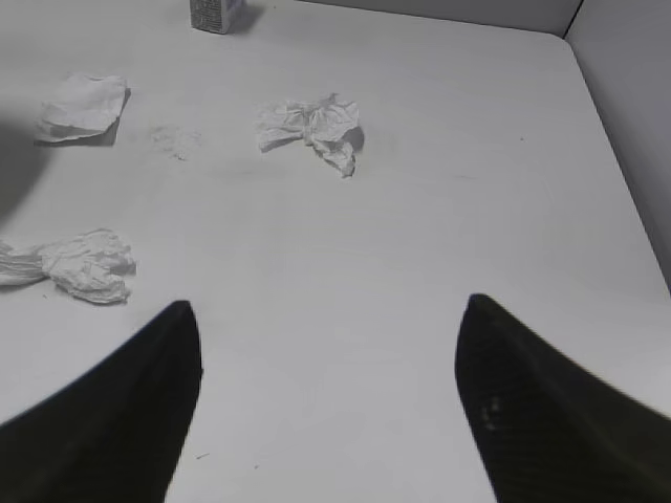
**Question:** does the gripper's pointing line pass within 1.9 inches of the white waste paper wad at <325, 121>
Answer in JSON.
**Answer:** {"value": true}

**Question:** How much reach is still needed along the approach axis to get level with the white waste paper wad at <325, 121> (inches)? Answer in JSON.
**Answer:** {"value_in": 14.7}

